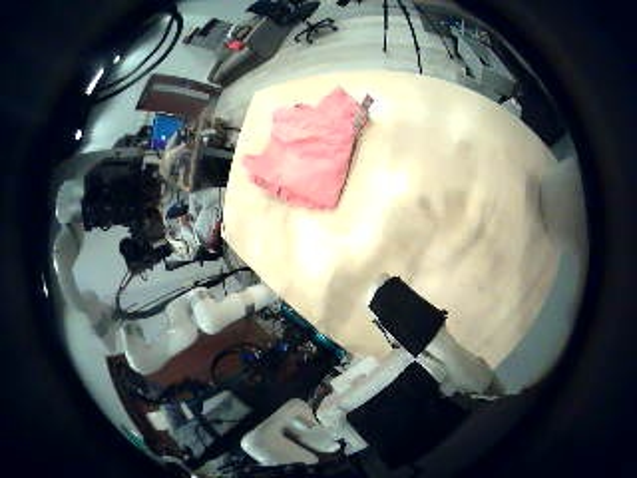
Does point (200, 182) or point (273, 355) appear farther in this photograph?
point (200, 182)

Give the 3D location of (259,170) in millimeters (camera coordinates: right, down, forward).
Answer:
(-154, -183, 390)

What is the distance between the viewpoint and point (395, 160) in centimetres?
26.5

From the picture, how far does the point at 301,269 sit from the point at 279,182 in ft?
0.843

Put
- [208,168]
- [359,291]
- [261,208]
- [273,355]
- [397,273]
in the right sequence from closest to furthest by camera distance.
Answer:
[397,273], [359,291], [261,208], [273,355], [208,168]

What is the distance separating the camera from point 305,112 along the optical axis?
306 mm

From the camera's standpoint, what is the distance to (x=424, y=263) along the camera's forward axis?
253 millimetres

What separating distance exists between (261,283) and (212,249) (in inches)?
46.60

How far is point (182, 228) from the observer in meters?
1.128

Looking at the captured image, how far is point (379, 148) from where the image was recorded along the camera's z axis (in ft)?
0.915

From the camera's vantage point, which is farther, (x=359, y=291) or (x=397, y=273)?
(x=359, y=291)

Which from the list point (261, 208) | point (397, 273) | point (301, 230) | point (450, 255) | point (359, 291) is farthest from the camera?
point (261, 208)

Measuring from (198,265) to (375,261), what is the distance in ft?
7.880

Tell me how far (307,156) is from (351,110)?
0.152 m

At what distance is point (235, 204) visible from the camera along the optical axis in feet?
2.044

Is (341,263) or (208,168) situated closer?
(341,263)

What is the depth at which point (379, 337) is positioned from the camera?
31.7 cm

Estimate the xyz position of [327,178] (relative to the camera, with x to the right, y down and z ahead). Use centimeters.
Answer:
(3.0, -12.8, 32.5)

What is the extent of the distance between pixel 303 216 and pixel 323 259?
13.2cm

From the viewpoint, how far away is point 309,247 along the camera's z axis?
1.357 ft

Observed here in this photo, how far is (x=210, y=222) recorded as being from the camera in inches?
50.00

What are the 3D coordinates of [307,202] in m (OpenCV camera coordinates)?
(-0.017, -0.085, 0.383)

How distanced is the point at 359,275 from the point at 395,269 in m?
0.084
